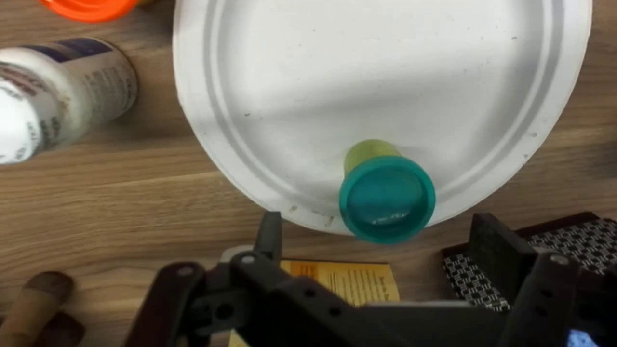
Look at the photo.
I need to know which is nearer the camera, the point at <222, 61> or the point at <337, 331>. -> The point at <337, 331>
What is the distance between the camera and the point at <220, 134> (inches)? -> 8.3 inches
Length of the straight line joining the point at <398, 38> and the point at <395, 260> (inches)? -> 6.4 inches
